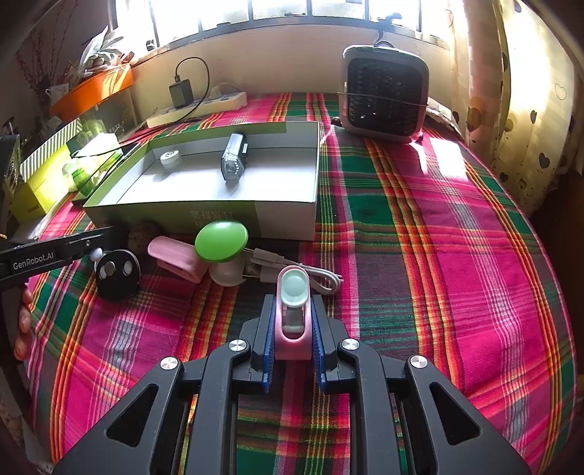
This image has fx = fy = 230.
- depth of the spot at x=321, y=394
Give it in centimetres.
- about 9.7 centimetres
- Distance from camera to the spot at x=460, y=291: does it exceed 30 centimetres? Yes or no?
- no
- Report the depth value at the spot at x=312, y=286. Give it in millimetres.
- about 136 millimetres
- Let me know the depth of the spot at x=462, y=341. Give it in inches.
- about 4.0 inches
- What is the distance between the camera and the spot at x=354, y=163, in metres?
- about 0.231 metres
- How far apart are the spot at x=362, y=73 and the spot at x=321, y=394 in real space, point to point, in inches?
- about 12.4 inches
